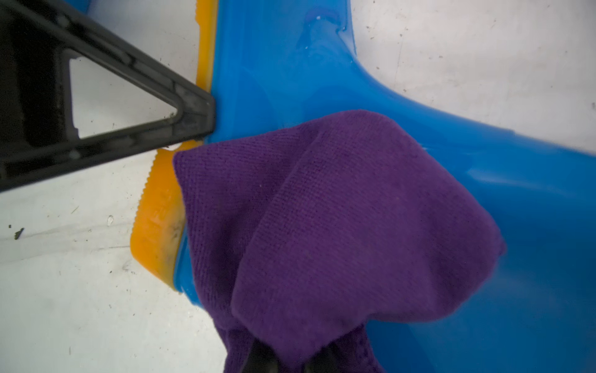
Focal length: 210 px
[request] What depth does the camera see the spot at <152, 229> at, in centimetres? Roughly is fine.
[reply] It's 10 cm away.
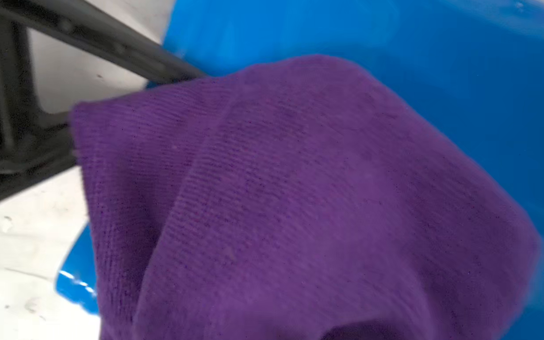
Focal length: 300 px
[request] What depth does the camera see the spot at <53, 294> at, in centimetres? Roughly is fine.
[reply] It's 13 cm away.
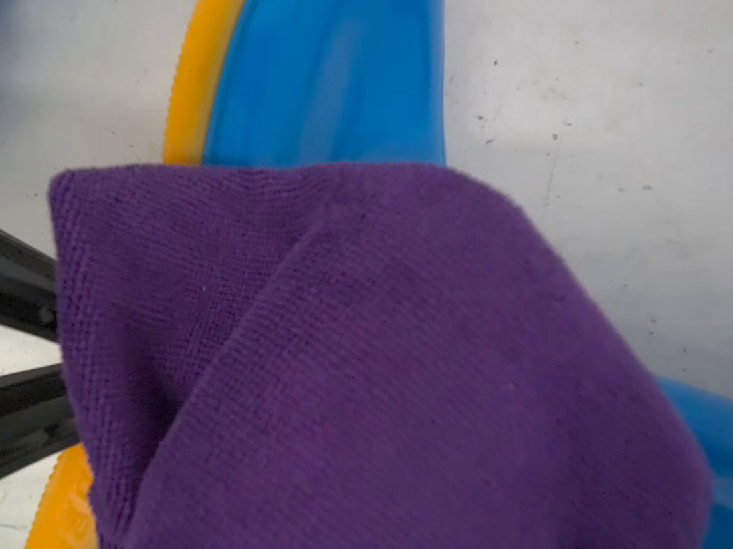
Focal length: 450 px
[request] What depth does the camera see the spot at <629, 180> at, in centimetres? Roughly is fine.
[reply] It's 18 cm away.
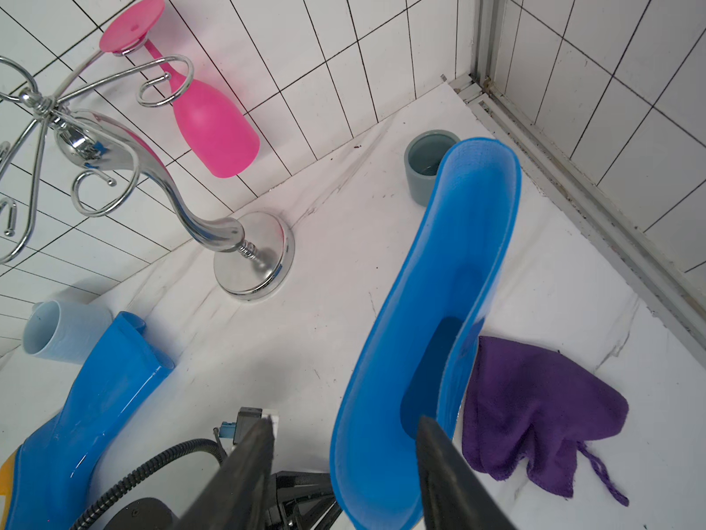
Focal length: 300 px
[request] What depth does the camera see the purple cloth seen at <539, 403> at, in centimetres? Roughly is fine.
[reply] It's 29 cm away.
